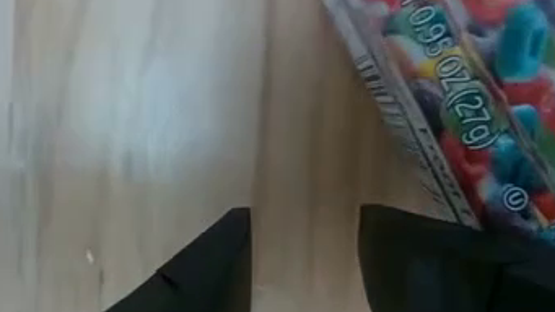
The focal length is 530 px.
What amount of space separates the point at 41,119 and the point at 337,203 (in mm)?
67

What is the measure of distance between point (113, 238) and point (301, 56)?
57 millimetres

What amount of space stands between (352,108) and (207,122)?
0.032 m

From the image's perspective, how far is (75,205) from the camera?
113 millimetres

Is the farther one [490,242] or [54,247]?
[54,247]

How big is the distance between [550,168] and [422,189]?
0.039 m

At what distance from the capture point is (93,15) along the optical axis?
0.361ft

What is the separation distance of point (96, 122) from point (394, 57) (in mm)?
65

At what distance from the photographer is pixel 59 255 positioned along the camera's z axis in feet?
0.374

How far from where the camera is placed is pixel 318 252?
0.117 m

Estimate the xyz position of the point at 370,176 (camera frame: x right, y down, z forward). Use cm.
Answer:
(2.0, 0.4, 11.6)

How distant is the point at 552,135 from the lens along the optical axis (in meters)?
0.076

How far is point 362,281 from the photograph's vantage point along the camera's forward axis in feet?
0.389

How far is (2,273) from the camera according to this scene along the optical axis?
0.373ft

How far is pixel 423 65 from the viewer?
7.9 cm

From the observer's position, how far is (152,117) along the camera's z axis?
11.3cm

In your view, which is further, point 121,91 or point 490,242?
point 121,91

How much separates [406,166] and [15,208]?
0.280ft

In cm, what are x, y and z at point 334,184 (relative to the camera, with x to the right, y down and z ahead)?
(1.2, 0.6, 11.6)

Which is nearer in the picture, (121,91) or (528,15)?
(528,15)

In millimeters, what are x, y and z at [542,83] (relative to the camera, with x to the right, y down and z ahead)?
(38, -10, 76)
